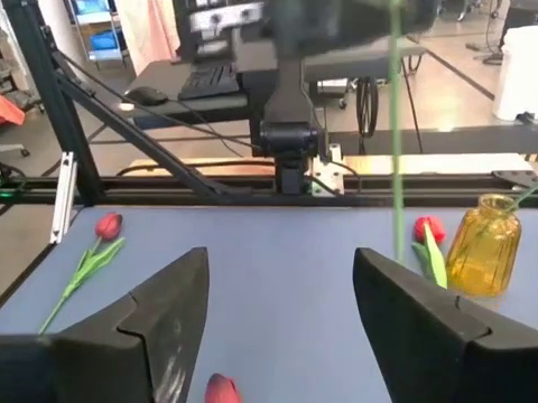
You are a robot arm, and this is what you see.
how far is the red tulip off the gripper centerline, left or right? That's 218 mm right.
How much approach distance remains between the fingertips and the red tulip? Still 318 mm.
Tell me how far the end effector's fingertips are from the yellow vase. Approximately 379 mm.
